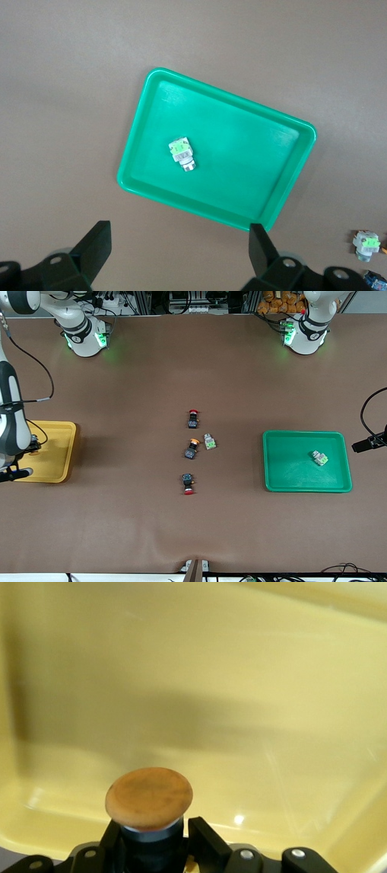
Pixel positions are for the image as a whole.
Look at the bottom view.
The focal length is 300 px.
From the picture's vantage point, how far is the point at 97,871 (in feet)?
0.339

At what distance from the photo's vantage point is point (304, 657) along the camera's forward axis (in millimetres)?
174

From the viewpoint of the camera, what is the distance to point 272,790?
23.8 cm

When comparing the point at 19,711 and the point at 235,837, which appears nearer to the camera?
the point at 19,711

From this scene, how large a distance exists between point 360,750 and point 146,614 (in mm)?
174

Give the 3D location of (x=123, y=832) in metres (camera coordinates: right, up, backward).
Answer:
(-0.030, -0.044, -0.125)

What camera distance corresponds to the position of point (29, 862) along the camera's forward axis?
0.346 ft

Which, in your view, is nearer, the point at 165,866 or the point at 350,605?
the point at 165,866

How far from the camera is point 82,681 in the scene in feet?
0.604

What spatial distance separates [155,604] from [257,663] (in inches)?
2.70

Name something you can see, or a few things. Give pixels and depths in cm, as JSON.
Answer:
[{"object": "yellow button", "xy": [149, 798], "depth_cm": 12.3}]

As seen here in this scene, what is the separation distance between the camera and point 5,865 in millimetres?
310

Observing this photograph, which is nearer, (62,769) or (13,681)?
(13,681)

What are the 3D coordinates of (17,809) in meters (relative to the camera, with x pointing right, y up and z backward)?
(-0.151, -0.070, -0.246)

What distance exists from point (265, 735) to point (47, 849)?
20.2 centimetres

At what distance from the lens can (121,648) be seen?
0.562 ft

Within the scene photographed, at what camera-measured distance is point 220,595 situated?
0.507ft
